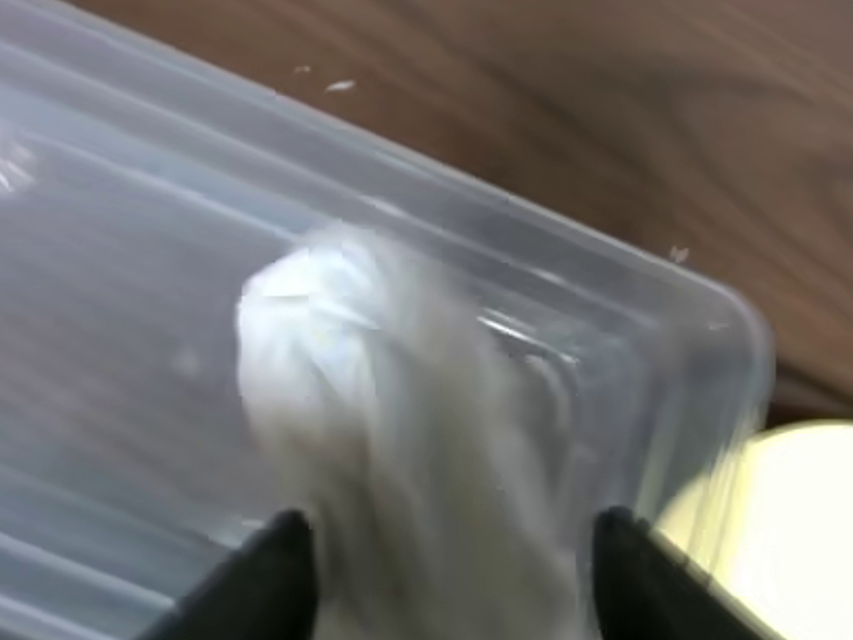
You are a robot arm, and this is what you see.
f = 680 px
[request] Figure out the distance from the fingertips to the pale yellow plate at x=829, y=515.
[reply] 23.2 centimeters in a straight line.
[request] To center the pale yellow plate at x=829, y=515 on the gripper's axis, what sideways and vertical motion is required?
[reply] You'd move 15.1 centimeters right and 11.9 centimeters down.
